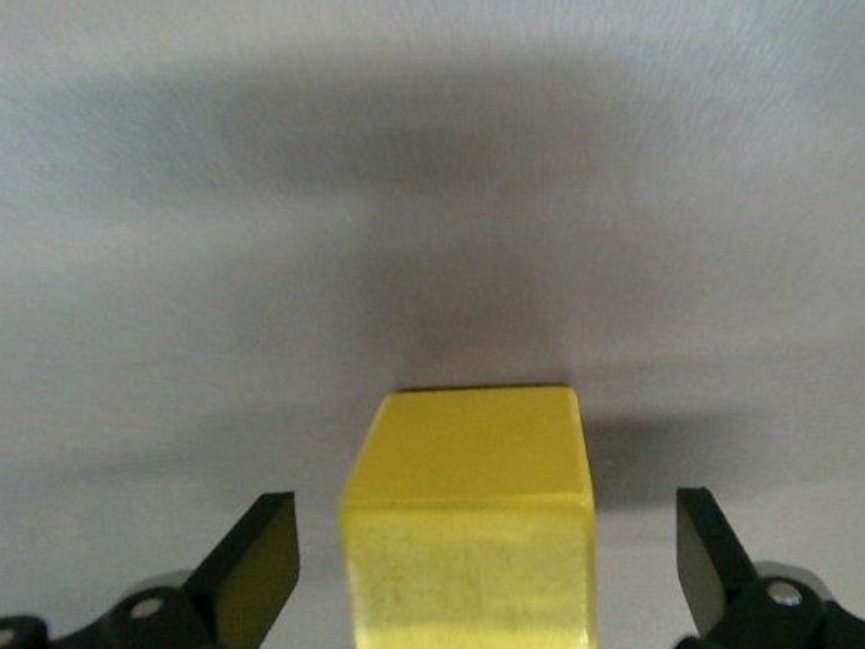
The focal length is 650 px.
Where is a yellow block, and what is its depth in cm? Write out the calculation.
Pixel: (468, 515)
Edge pixels: (342, 529), (593, 525)
Size in the image = sqrt((593 - 342)^2 + (529 - 525)^2) = 251 px
True size ≈ 4.7 cm
Depth = focal length * true size / size in the image = 650 * 4.7 / 251 = 12.2 cm
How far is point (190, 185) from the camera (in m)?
0.153
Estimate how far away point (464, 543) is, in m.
0.120
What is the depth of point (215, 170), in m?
0.152
